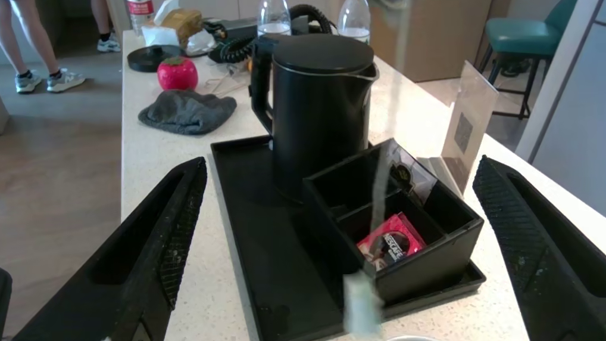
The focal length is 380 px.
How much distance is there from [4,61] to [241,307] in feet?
12.205

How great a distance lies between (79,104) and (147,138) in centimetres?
246.5

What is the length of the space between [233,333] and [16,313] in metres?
1.413

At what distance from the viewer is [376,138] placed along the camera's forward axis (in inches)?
25.73

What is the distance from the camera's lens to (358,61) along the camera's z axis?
16.66 inches

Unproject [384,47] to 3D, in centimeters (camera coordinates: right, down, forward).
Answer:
(57.0, -85.5, 269.1)

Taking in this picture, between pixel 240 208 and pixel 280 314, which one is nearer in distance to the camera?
pixel 280 314

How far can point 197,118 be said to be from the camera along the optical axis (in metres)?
0.665

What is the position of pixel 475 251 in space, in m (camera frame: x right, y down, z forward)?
(0.204, 0.095, 0.443)

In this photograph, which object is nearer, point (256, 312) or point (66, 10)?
point (256, 312)

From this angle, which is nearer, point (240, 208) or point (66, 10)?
point (240, 208)

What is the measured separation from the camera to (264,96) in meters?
0.571

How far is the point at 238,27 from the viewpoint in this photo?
955mm

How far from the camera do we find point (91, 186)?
6.300ft

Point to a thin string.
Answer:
(380,192)

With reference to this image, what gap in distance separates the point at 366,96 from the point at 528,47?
1.838m

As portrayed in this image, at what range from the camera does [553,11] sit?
2024mm

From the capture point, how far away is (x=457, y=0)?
8.665 ft

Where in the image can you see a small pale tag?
(363, 312)
